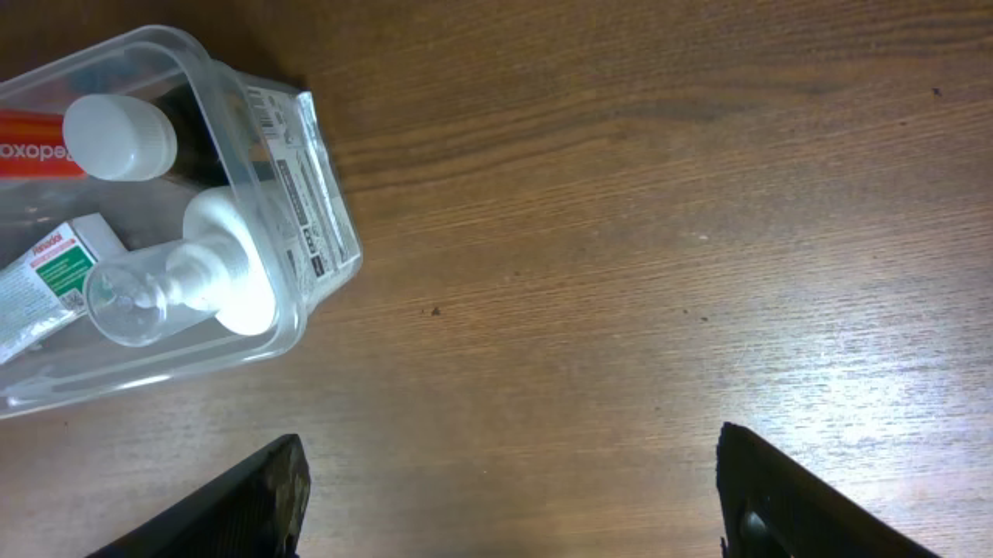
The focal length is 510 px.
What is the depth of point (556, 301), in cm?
28.8
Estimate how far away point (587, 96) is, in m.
0.257
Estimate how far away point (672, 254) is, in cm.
27.1
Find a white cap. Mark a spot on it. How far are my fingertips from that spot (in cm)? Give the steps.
Where the fingertips would meet: at (490, 462), depth ≈ 9.5 cm
White cap: at (118, 134), depth ≈ 17.7 cm
Ahead = object depth - fingertip depth = 17.7 - 9.5 = 8.2 cm
Right of the fingertips ≈ -13.2 cm
Down from the fingertips ≈ -8.6 cm
Straight-line distance = √(ahead² + right² + down²) = √(8.2² + (-13.2)² + (-8.6)²) = 17.8 cm
